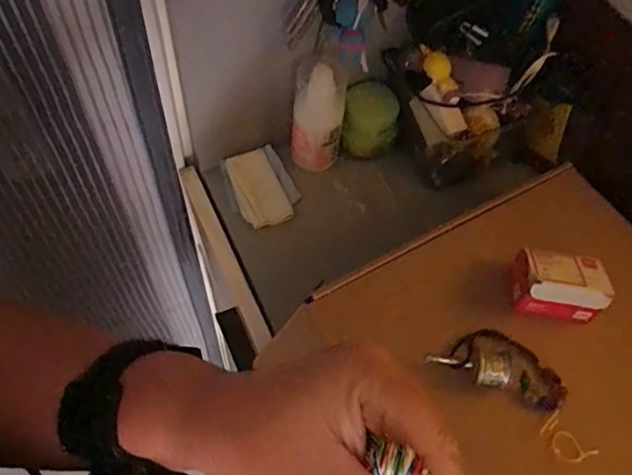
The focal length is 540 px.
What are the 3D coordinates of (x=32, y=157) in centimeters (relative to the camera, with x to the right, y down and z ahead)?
(-25.0, -7.1, 47.4)

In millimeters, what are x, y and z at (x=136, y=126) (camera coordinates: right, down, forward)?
(-165, -102, 494)

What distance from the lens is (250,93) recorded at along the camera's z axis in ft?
1.601

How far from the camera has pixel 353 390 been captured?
0.199 meters

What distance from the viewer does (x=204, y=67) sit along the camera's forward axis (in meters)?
0.460

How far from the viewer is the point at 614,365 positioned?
480 millimetres

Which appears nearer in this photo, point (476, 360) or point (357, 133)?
point (476, 360)

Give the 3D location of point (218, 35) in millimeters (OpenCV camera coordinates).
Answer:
(-80, -166, 439)

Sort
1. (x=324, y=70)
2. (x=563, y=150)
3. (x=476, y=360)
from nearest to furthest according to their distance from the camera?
1. (x=476, y=360)
2. (x=324, y=70)
3. (x=563, y=150)

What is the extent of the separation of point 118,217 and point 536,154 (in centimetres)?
42.2

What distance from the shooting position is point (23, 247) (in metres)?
0.527

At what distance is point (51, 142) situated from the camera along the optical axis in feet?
1.544

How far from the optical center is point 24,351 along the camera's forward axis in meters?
0.566

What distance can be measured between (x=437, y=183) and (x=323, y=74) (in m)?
0.162

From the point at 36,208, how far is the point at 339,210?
0.959ft

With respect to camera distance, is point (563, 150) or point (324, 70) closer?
point (324, 70)

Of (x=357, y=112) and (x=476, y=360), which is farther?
(x=357, y=112)

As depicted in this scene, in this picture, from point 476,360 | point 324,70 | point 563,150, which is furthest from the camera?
point 563,150

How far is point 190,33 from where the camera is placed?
431mm

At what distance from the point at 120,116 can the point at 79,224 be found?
0.130 metres

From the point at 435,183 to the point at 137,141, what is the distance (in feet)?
0.953

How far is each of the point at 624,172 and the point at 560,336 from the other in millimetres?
160

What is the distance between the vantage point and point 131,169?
52.5 centimetres
